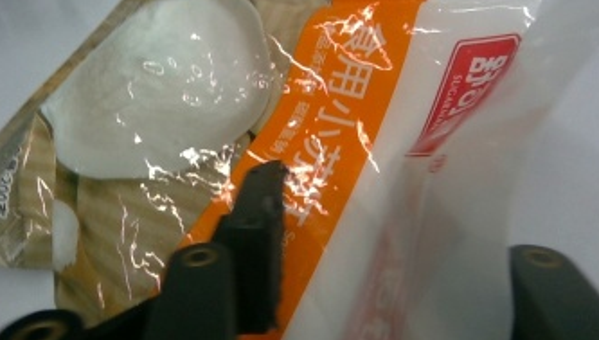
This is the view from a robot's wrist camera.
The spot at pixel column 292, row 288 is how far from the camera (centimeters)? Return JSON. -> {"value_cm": 10.1}
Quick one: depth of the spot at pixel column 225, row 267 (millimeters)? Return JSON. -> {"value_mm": 67}
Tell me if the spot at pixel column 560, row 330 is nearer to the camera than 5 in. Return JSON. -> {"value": true}
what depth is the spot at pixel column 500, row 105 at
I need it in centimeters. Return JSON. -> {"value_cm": 12.7}
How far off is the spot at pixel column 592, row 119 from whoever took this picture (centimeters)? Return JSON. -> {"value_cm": 13.0}
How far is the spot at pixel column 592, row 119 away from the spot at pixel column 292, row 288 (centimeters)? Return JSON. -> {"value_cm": 11.6}
